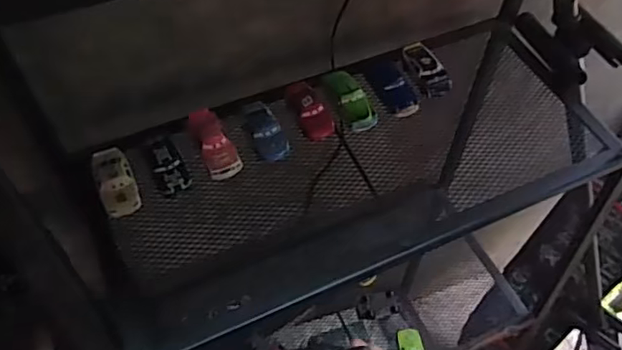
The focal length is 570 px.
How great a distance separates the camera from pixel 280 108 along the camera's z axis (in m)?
0.635

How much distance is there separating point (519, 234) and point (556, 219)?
4.29 inches

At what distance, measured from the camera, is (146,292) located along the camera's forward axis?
0.911 m

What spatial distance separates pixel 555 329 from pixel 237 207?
0.918 meters

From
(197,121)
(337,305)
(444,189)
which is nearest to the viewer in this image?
(197,121)

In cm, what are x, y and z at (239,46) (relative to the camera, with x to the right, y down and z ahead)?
(-8.2, -14.8, 65.7)

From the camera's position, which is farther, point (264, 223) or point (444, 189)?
point (444, 189)

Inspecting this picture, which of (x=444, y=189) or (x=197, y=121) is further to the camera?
(x=444, y=189)

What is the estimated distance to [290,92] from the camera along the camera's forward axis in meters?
0.636

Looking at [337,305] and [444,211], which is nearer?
[444,211]

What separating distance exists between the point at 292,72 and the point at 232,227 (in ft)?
1.018

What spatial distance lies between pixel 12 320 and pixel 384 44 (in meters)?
0.552

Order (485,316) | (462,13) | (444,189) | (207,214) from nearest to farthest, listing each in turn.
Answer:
(462,13)
(207,214)
(444,189)
(485,316)

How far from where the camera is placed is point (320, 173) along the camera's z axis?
89.6cm

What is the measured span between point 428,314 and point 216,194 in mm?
1019

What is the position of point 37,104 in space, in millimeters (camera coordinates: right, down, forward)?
(-258, -67, 539)

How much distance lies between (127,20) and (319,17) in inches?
8.45

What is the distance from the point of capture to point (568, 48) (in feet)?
2.279

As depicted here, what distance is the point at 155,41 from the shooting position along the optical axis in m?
0.601

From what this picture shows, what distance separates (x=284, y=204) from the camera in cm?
92.4

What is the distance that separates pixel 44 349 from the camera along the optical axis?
596mm

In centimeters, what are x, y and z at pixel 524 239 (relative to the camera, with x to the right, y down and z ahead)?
(53.2, 16.0, 142.3)

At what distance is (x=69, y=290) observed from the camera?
0.709 meters
